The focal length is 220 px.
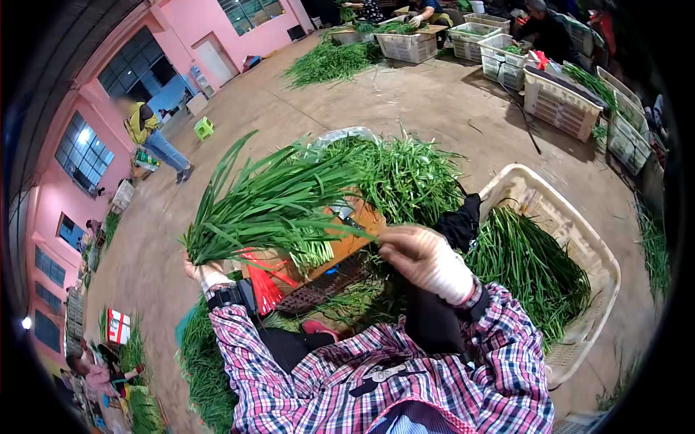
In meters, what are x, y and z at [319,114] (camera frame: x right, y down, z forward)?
(-0.202, -0.820, 1.914)

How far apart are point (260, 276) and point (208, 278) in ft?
1.428

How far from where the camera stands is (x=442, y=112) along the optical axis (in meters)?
1.389

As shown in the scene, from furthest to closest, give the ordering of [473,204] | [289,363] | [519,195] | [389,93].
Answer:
[389,93]
[519,195]
[473,204]
[289,363]

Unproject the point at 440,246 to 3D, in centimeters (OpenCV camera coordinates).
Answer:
(13.8, 5.9, 28.7)

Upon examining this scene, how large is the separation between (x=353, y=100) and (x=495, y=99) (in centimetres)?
125.7

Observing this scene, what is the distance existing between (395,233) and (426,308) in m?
0.281

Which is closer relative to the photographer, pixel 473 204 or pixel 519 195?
pixel 473 204

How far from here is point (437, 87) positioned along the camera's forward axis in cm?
158.4

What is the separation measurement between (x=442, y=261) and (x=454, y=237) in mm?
357

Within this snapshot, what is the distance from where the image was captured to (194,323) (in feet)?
2.883

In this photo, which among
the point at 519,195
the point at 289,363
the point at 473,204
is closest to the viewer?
the point at 289,363

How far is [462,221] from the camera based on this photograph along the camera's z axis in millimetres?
585

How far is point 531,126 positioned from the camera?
3.454ft

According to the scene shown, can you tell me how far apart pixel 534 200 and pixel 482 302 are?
2.150 ft

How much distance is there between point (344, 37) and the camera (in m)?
2.496

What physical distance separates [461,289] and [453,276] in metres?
0.026

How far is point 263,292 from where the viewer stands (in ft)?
2.409

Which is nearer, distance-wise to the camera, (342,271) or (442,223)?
(442,223)

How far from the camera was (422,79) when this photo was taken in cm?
174.0

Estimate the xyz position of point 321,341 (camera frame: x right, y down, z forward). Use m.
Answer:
(-0.070, 0.470, 0.658)

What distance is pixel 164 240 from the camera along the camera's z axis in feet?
5.679

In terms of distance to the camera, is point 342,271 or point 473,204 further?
point 342,271
